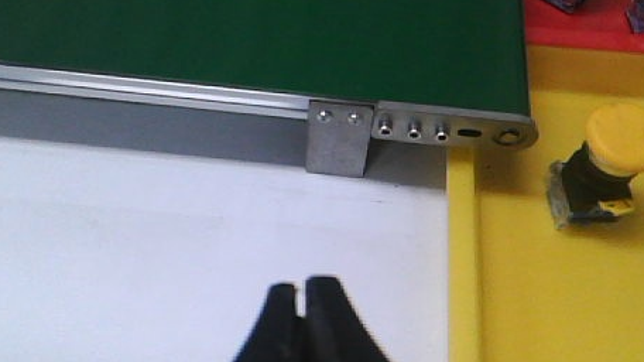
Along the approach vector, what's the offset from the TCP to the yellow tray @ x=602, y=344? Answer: Approx. 19.6 centimetres.
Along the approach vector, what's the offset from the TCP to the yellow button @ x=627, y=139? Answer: Approx. 20.8 centimetres.
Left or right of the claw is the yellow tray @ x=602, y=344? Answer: Confirmed: right.
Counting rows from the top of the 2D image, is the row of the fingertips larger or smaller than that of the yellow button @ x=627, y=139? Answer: The row number is larger for the fingertips.
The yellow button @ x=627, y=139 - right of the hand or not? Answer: yes
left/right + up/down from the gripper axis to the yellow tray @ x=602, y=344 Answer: You'd move 14.7 centimetres right and 14.5 centimetres down.
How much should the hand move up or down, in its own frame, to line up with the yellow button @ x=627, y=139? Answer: The gripper should go 4.1 centimetres down.
